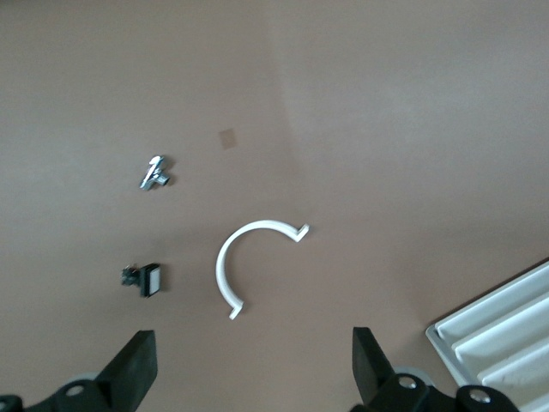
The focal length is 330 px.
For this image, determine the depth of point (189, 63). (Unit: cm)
It's 53 cm away.

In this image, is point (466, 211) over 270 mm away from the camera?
Yes.

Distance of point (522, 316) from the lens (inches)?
About 19 in.

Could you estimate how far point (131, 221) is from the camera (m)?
0.56 m or so.

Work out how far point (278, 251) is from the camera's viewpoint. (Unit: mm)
About 558 mm.

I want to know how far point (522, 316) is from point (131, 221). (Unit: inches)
I'd say 24 in.

